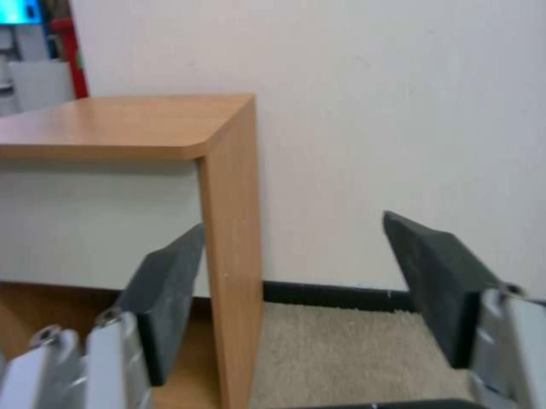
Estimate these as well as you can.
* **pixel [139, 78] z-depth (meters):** 0.668
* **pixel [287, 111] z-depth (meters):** 0.665
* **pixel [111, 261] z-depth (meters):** 0.403
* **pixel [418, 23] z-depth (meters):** 0.581
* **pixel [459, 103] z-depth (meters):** 0.625
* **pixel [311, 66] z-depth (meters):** 0.627
